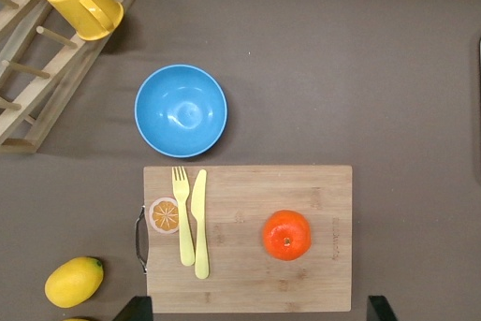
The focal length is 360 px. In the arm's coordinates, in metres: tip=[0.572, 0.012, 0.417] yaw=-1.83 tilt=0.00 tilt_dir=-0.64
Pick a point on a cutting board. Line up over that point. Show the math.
Cutting board: pixel (248, 282)
Where the gripper would land: (277, 184)
Error right in the picture ≈ -0.051 m
Error up in the picture ≈ -0.155 m
Picture right, in the arm's axes = (cos(yaw), sin(yaw)) = (cos(-1.83), sin(-1.83)) = (-0.256, -0.967)
Picture up, in the arm's axes = (-sin(yaw), cos(yaw)) = (0.967, -0.256)
Move = error right × picture right + error up × picture up = -0.051 × (-0.256, -0.967) + (-0.155) × (0.967, -0.256) = (-0.137, 0.089) m
Target = tip + move = (0.572, 0.012) + (-0.137, 0.089) = (0.435, 0.101) m
Distance to move = √((-0.137)² + 0.089²) = 0.163 m
Already lined up (within 0.02 m)? 0.163 ≥ 0.02, so no
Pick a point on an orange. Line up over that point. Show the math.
Orange: pixel (285, 232)
Where the gripper would land: (277, 184)
Error right in the picture ≈ 0.011 m
Error up in the picture ≈ -0.062 m
Picture right, in the arm's axes = (cos(yaw), sin(yaw)) = (cos(-1.83), sin(-1.83)) = (-0.256, -0.967)
Picture up, in the arm's axes = (-sin(yaw), cos(yaw)) = (0.967, -0.256)
Move = error right × picture right + error up × picture up = 0.011 × (-0.256, -0.967) + (-0.062) × (0.967, -0.256) = (-0.063, 0.005) m
Target = tip + move = (0.572, 0.012) + (-0.063, 0.005) = (0.509, 0.017) m
Distance to move = √((-0.063)² + 0.005²) = 0.063 m
Already lined up (within 0.02 m)? 0.063 ≥ 0.02, so no
